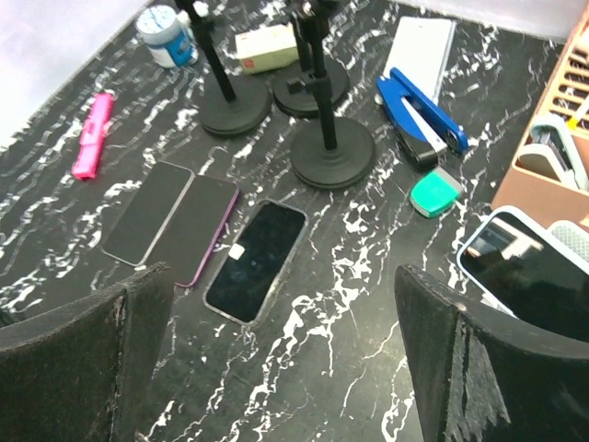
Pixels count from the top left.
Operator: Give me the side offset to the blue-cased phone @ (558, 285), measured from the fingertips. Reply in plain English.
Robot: Lining my fingers up with the blue-cased phone @ (558, 285) takes a sideways move of 213 mm to the right.
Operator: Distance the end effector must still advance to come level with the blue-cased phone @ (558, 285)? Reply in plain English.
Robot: The gripper's remaining advance to be level with the blue-cased phone @ (558, 285) is 81 mm.
